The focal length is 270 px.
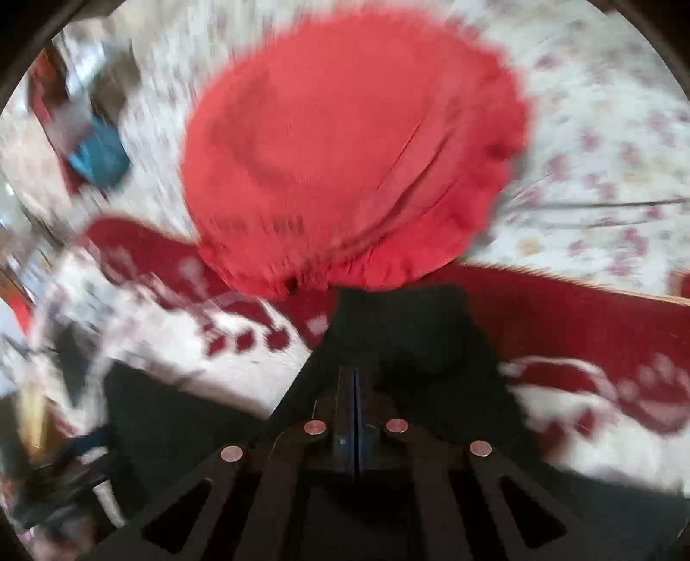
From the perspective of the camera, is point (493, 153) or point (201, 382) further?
point (201, 382)

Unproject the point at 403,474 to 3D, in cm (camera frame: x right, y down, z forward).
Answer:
(1.6, 4.8, 6.4)

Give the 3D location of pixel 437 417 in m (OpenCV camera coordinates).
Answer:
(0.049, 0.060, 0.130)

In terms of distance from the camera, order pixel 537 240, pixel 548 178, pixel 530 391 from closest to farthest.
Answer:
pixel 530 391 < pixel 548 178 < pixel 537 240

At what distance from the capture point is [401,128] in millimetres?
156

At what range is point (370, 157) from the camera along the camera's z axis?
0.561ft

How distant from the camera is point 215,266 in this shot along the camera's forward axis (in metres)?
0.289

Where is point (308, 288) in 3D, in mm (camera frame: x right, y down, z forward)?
(-34, -16, 237)

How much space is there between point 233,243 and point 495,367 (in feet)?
0.862

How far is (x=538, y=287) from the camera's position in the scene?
186mm

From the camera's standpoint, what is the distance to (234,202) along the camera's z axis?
0.738ft

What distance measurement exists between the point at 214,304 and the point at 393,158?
221mm

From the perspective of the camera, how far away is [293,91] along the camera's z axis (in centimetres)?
16.3

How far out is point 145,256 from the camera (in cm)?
39.1

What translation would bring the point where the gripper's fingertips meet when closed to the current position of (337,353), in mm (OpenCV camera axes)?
(-7, -6, 41)

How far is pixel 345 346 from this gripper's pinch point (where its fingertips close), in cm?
4.5

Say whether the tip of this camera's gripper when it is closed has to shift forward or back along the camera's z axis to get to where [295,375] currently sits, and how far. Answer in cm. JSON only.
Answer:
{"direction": "forward", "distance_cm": 6.0}

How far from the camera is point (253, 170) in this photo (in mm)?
203

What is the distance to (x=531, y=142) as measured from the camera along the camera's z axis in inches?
7.06

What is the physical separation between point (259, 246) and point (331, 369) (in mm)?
145

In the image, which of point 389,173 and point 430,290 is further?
point 430,290

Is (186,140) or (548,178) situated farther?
(186,140)

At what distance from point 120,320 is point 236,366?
302mm

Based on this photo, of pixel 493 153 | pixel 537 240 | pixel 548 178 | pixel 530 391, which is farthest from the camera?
pixel 537 240

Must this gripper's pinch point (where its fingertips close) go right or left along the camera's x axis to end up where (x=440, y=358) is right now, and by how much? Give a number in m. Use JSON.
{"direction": "right", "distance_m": 0.059}

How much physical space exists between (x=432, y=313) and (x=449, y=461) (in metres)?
0.134

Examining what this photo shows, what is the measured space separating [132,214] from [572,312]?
2.359 feet
